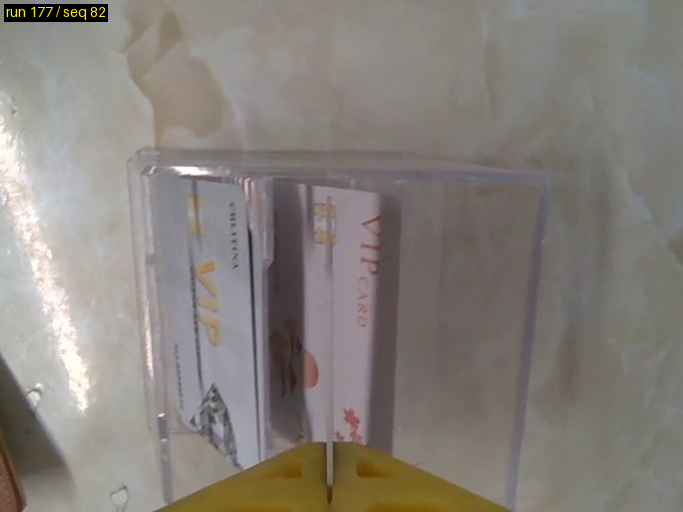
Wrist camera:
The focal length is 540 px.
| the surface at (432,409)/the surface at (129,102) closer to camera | the surface at (129,102) |
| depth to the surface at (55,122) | 17.9 centimeters |
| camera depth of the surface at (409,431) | 21.1 centimeters |
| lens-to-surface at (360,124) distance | 18.4 centimeters |
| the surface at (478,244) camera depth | 19.6 centimeters |
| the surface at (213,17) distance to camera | 17.4 centimeters |
